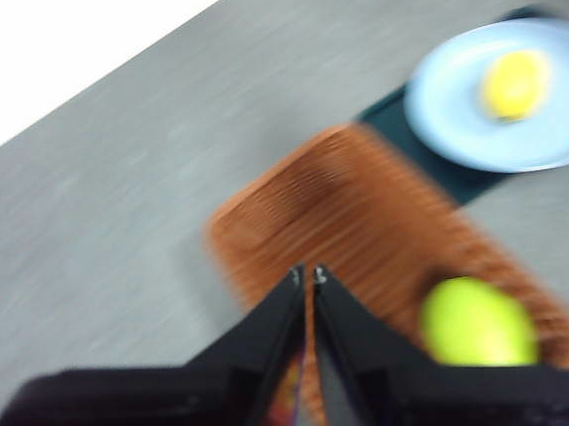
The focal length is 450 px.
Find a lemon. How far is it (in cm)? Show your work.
Pixel: (514, 87)
Opposite edges: (515, 52), (515, 119)
Size in the image = 119 - 52 = 67 px
True size ~ 6.6 cm
Distance = focal length * true size / size in the image = 450 * 6.6 / 67 = 44.3 cm
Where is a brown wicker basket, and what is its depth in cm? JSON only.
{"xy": [344, 205], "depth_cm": 47.6}
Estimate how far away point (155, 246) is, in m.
0.53
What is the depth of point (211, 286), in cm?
48.7
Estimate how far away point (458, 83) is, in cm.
51.1
